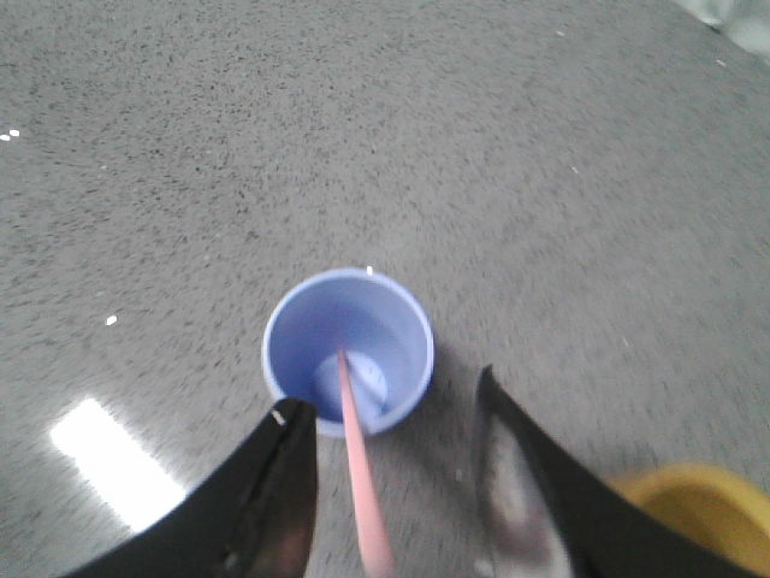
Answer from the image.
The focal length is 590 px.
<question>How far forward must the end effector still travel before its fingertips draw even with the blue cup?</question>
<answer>around 7.4 inches</answer>
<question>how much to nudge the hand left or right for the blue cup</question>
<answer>0.7 inches to the left</answer>
